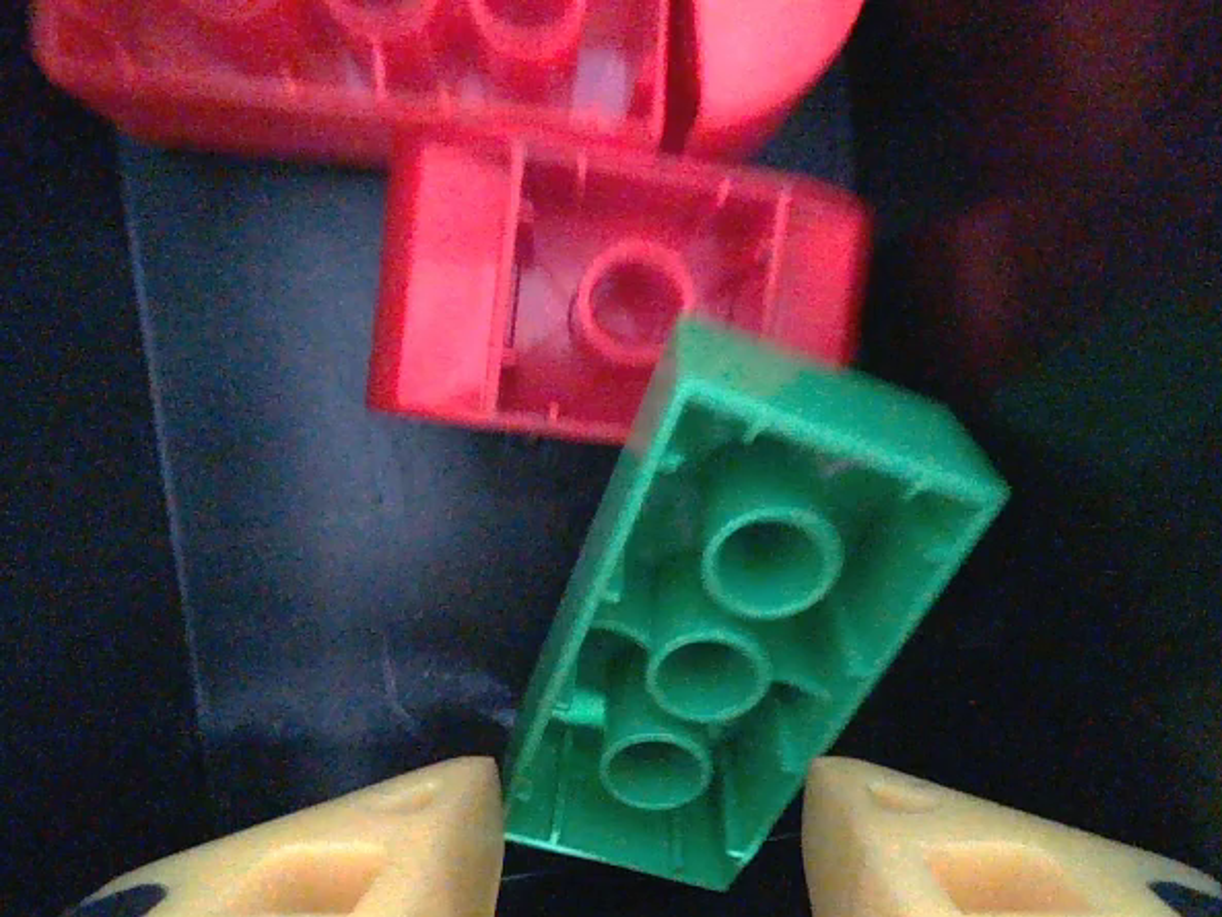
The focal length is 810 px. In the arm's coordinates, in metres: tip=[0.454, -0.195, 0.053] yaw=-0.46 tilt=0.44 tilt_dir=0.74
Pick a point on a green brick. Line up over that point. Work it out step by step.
Green brick: at (794, 505)
Spot straight below the gripper: (641, 771)
Error right in the image ≈ 0.010 m
Error up in the image ≈ 0.035 m
Image right, in the arm's axes = (cos(yaw), sin(yaw)) = (cos(-0.46), sin(-0.46)) = (0.896, -0.444)
Image up, in the arm's axes = (-sin(yaw), cos(yaw)) = (0.444, 0.896)
Move = error right × image right + error up × image up = 0.010 × (0.896, -0.444) + 0.035 × (0.444, 0.896) = (0.025, 0.027) m
Target = tip + move = (0.454, -0.195) + (0.025, 0.027) = (0.479, -0.168) m
Length of the move = √(0.025² + 0.027²) = 0.037 m
Lined up before moving (within 0.02 m)? 0.037 ≥ 0.02, so no
